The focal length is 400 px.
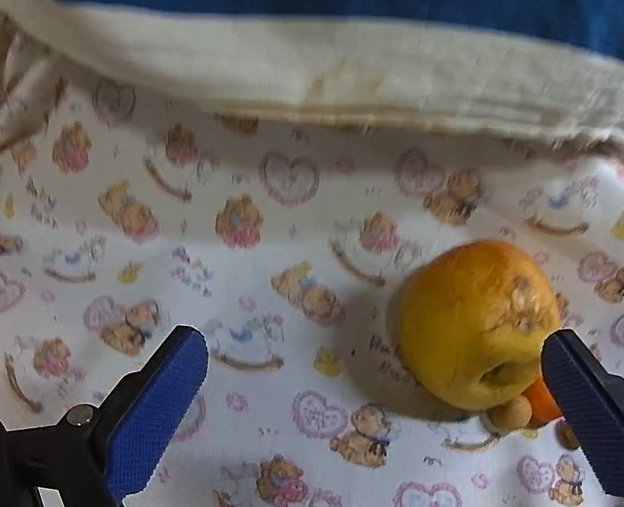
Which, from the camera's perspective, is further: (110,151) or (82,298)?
(110,151)

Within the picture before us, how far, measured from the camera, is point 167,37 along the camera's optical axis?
134 millimetres

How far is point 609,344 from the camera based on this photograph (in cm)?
23.0

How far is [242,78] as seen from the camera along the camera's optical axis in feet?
0.47

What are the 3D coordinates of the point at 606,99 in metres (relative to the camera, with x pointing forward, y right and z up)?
(0.131, 0.129, 0.067)

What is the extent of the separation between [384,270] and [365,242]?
0.02 metres

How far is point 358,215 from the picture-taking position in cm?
22.8

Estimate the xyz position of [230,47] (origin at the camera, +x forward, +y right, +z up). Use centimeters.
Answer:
(14.0, -3.4, 7.9)

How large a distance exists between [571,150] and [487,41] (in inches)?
3.51

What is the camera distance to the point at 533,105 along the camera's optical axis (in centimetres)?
13.8

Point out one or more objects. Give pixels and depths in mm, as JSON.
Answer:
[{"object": "yellow apple", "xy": [474, 324], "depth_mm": 165}]

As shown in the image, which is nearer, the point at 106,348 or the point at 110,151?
the point at 106,348

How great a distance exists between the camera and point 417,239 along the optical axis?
0.23m

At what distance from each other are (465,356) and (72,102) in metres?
0.28

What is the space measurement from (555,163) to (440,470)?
0.571 feet

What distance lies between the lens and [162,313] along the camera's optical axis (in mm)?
206

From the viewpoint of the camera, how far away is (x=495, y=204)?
20.5 cm

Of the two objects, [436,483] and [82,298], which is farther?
[82,298]
